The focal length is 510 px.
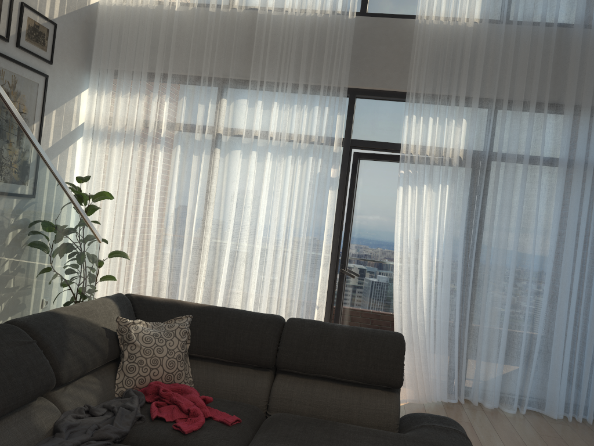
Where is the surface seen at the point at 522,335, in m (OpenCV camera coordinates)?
(1.75, 0.87, 3.98)

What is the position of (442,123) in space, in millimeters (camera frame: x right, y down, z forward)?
(1159, -789, 4103)

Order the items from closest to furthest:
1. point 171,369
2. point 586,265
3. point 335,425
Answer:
1. point 335,425
2. point 171,369
3. point 586,265

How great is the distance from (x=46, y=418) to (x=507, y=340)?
135 inches

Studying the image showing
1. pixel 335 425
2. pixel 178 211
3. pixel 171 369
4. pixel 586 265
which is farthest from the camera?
pixel 178 211

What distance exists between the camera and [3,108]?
2.13 m

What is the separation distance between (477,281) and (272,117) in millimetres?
2201

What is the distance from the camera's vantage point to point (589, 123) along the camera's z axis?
13.0 ft

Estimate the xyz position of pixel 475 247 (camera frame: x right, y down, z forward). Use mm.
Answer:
(1458, 201, 4190)

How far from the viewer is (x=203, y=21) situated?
455 cm

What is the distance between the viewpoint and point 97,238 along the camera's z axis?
2.97 meters

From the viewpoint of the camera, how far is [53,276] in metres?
2.61

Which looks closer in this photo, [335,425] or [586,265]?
[335,425]

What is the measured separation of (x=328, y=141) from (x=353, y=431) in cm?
254

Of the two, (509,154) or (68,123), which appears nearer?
(509,154)

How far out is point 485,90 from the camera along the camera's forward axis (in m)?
4.07

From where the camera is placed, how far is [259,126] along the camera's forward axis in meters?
4.50

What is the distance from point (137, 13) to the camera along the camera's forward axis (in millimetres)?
4535

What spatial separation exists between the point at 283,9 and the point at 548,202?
8.81 feet

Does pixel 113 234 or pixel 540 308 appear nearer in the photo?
pixel 540 308

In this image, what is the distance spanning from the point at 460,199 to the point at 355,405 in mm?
2168

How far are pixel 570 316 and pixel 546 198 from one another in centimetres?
94

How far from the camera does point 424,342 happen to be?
3.91 meters
